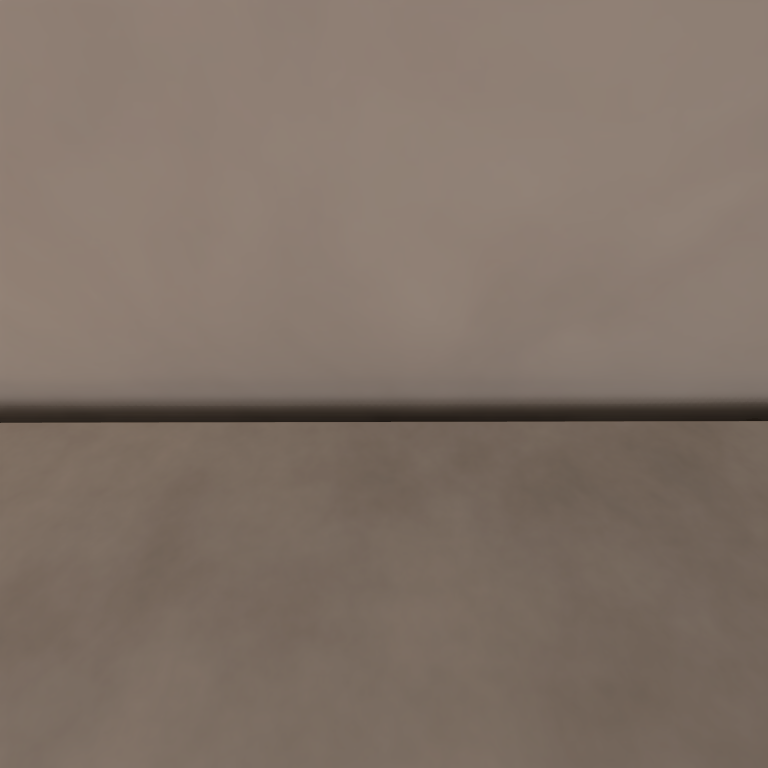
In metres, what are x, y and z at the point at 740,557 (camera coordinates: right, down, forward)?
(0.356, 0.173, 0.417)

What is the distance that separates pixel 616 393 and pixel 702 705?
377 mm

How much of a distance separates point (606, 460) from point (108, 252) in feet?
2.03

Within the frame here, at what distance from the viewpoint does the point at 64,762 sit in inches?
12.38

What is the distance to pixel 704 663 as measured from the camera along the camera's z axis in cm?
35.4

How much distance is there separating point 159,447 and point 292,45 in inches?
17.71

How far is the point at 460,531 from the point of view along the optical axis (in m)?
0.44

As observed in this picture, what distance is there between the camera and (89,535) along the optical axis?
1.452ft

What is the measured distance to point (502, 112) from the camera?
0.36 meters

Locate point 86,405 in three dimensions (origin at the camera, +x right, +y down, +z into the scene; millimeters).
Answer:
(-454, 33, 638)

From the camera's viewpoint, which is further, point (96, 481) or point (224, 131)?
point (96, 481)

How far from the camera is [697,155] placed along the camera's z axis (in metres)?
0.39

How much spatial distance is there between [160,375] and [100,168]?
0.28m

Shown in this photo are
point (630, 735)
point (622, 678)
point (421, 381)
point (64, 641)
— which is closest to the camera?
point (630, 735)

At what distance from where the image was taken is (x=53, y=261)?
46.9cm

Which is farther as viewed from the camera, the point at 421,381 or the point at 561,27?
the point at 421,381

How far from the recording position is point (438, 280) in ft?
1.58

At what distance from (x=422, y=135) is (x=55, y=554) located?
0.55 m

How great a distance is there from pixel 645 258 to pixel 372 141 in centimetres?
32.0

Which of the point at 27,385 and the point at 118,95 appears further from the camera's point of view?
the point at 27,385

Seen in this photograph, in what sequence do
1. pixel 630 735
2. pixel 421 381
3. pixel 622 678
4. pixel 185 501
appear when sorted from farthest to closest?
pixel 421 381, pixel 185 501, pixel 622 678, pixel 630 735

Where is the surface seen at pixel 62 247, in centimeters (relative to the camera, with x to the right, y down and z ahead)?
(-35.2, -14.9, 45.7)

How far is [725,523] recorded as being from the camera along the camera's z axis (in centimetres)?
44.2
